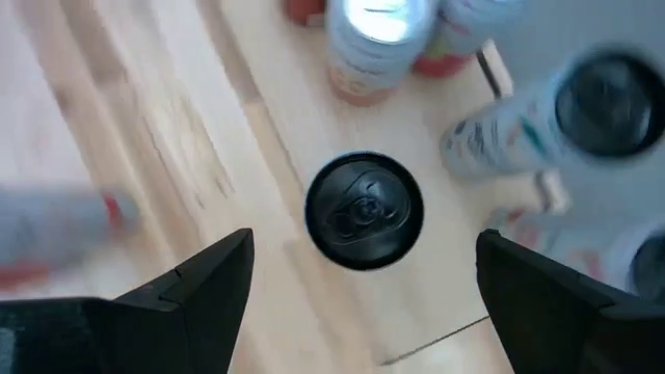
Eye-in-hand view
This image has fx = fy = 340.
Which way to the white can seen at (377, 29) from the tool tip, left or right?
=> right
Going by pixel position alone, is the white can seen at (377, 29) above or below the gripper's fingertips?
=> above
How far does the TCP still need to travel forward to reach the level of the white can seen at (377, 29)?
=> around 113 mm
